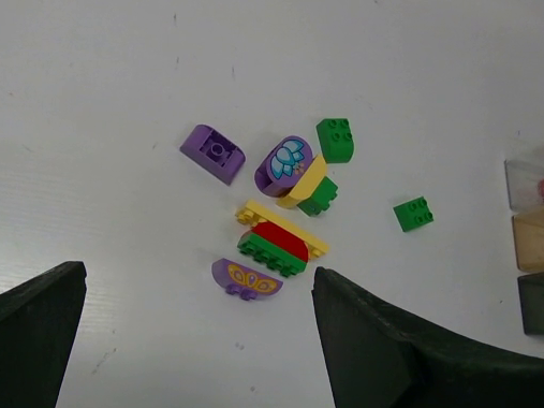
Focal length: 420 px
**Question:** If you're looking at the small green brick @ x=414, y=215 in the image and want to look at the green base brick @ x=252, y=245 next, which way do you shift your gaze, left or right?
**Answer:** left

**Question:** In the camera image, if the gripper moves a little to the left, is it moving toward or away from the small green brick @ x=414, y=215?
**Answer:** away from

**Question:** Would you agree or disagree with calling it a mistake to say the green base brick @ x=252, y=245 is left of the gripper from the camera's view?
**Answer:** agree

